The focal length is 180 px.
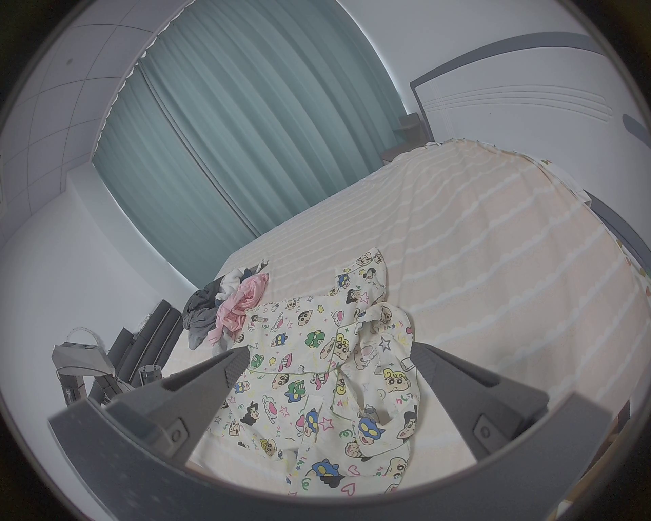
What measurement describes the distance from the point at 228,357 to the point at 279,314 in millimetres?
478

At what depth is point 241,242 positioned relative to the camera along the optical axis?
1.816 metres

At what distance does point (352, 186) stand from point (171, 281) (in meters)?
2.695

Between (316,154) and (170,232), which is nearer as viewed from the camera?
(316,154)

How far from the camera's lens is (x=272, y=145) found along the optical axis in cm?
124.1

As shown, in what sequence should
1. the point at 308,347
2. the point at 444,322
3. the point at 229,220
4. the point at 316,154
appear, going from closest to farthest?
1. the point at 444,322
2. the point at 308,347
3. the point at 316,154
4. the point at 229,220

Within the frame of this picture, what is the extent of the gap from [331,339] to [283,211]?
4.733 feet

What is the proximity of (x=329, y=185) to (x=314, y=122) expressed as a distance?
525 millimetres

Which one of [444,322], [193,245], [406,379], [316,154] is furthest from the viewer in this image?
[193,245]

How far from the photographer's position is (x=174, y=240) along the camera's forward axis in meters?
1.837

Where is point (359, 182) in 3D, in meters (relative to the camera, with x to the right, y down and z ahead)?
(0.231, -0.528, 1.113)

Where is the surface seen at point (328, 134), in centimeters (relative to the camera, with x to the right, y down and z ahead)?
(2.7, -98.8, 119.6)

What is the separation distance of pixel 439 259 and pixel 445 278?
5.4 centimetres

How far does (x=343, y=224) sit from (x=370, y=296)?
1.593 feet

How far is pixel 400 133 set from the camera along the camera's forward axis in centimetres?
122.4

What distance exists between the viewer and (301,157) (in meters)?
1.308

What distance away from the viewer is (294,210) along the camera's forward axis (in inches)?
62.64

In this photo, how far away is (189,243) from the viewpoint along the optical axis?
1.850 meters

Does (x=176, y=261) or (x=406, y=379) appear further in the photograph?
(x=176, y=261)

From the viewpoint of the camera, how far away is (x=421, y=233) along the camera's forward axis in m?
0.441

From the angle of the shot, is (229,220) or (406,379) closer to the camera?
(406,379)

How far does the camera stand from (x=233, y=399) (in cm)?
36.2

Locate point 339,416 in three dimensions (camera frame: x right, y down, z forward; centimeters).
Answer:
(2.4, 26.6, 23.8)
